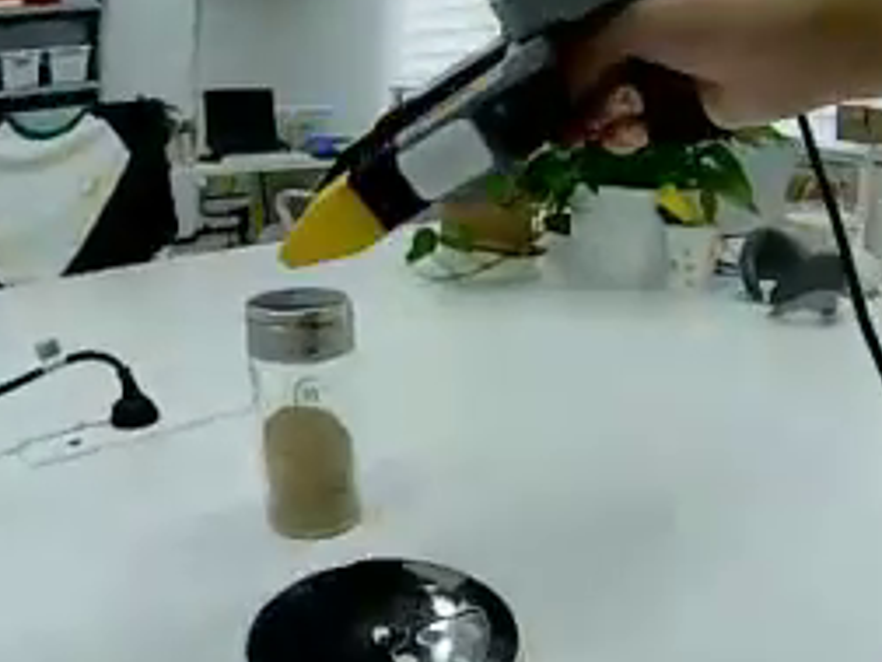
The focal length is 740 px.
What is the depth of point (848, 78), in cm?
21.8
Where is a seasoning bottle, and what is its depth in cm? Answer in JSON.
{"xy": [295, 327], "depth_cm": 33.9}
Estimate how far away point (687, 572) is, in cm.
35.7
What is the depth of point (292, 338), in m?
0.34
